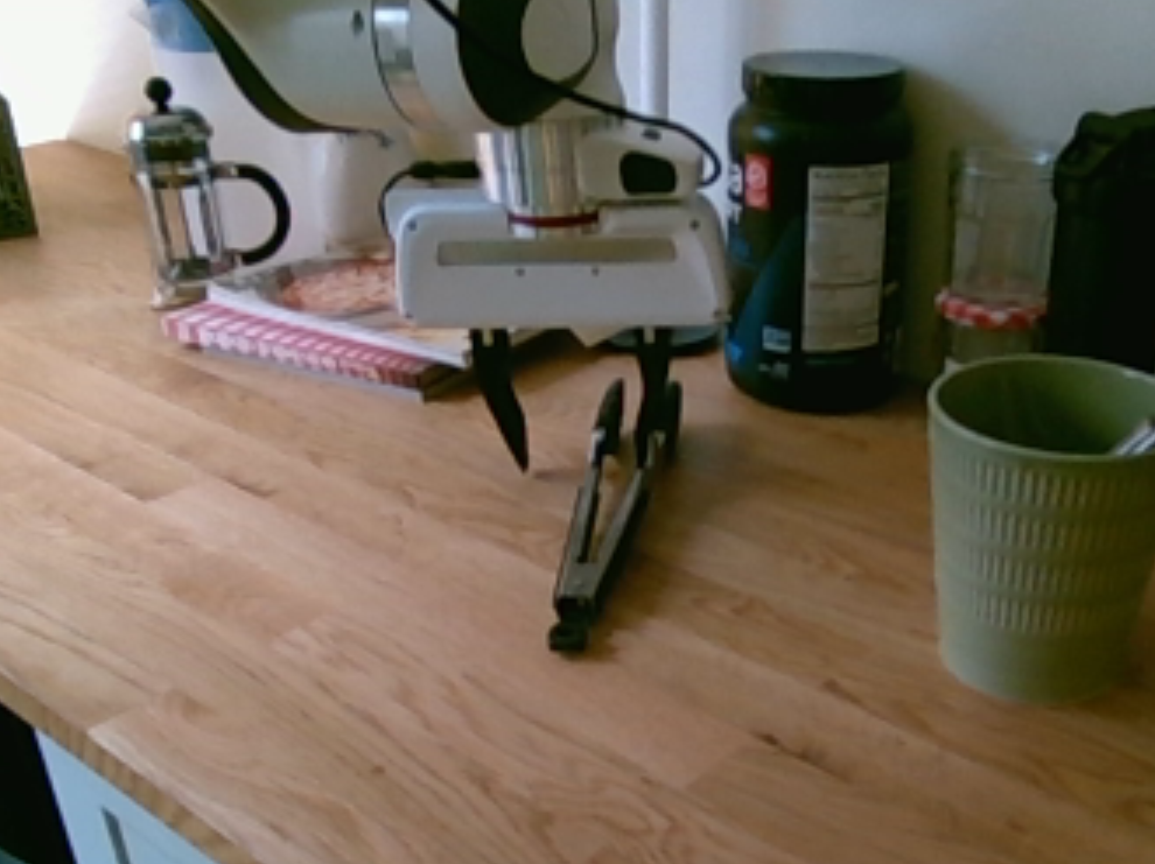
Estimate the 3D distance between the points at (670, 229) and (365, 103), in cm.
18.6
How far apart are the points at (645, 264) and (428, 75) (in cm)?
18.6
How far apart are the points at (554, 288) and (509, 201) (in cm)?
6.2
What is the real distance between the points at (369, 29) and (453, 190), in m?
0.16
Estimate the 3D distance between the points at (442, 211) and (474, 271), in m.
0.04
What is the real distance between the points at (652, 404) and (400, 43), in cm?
27.1
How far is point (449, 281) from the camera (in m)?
0.81
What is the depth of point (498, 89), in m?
0.65
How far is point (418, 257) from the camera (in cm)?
80.5
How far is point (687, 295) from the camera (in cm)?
80.5
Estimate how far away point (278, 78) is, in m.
0.68
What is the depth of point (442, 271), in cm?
80.8
